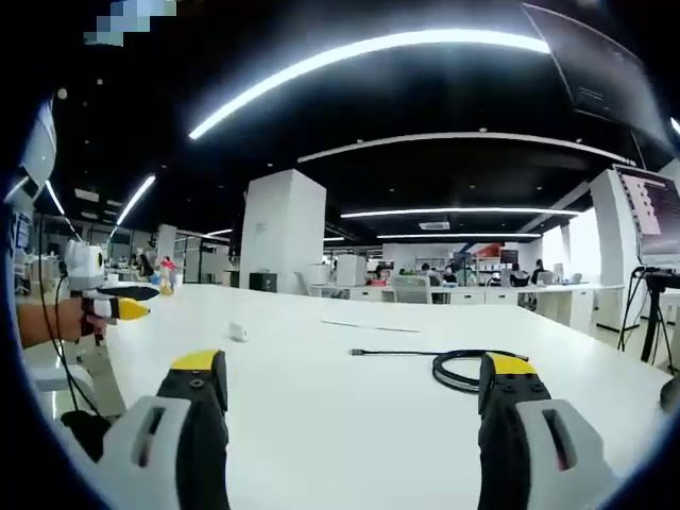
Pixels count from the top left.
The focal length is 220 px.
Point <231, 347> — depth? Around 35.2 centimeters.
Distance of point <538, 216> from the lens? Around 455.3 centimeters.
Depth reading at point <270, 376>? Around 26.4 centimeters.
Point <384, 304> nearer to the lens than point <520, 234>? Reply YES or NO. YES.
